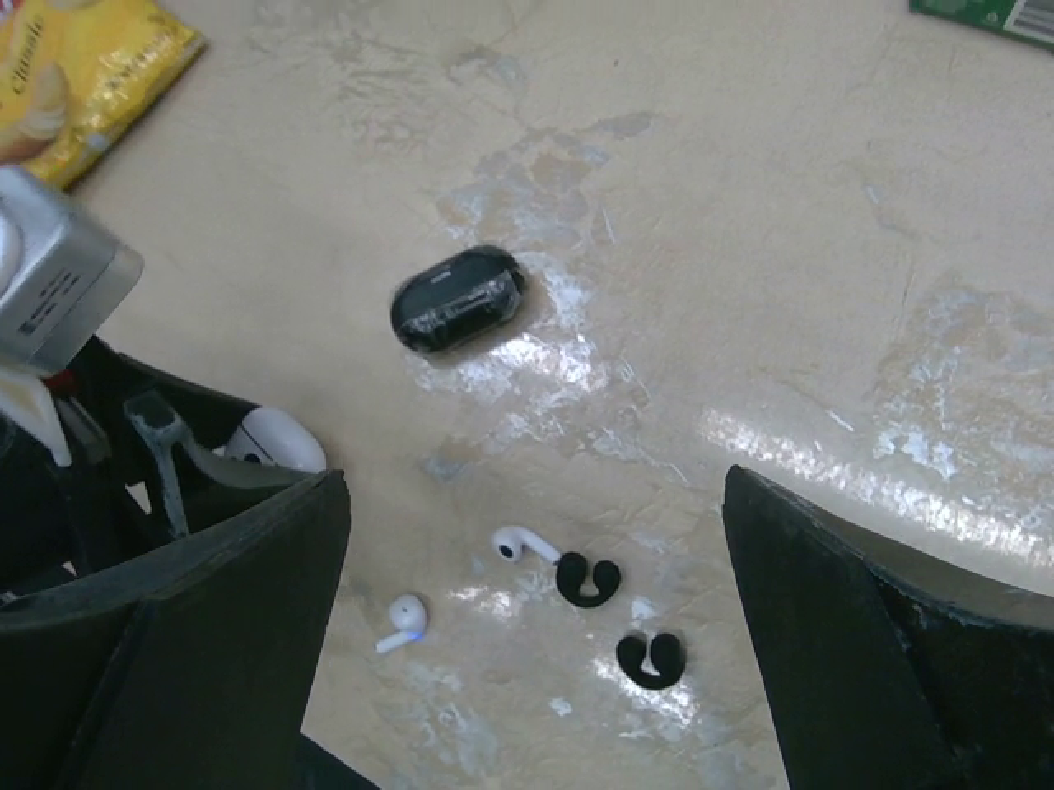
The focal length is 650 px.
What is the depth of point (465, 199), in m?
0.332
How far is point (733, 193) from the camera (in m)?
0.292
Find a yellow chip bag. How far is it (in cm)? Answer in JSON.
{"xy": [86, 61], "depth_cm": 40.0}
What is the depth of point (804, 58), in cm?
29.4
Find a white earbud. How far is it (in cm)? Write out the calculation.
Pixel: (407, 613)
Edges: (397, 647), (415, 596)
Apparent size = √((415 − 397)² + (647 − 596)²) = 54 px
Physical size ≈ 2.5 cm
Depth = focal length × physical size ÷ apparent size = 650 × 2.5 ÷ 54 = 30.1 cm
